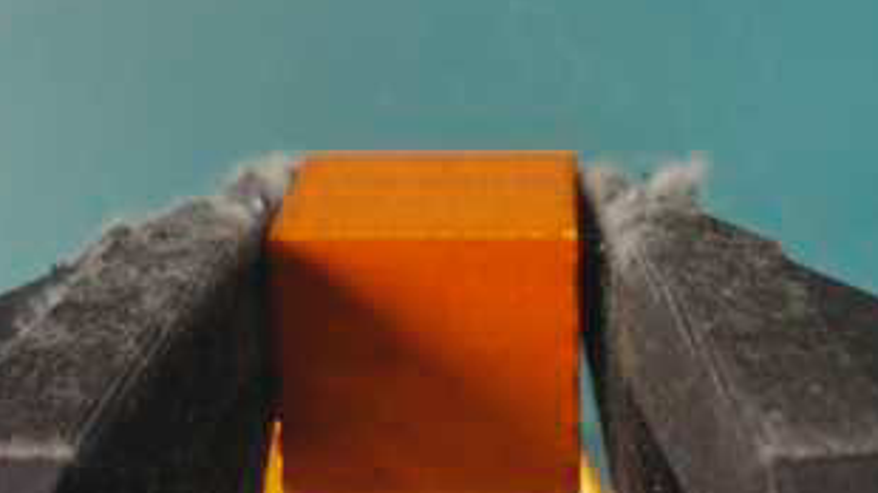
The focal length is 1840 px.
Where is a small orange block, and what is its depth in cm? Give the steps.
Pixel: (423, 267)
Edges: (276, 331), (576, 331)
Span in the image = 576 - 276 = 300 px
Physical span ≈ 2.4 cm
Distance = focal length · physical span / span in the image = 1840 · 2.4 / 300 = 14.7 cm
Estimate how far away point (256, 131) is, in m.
0.326
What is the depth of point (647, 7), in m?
0.334
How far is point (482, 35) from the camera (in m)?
0.332
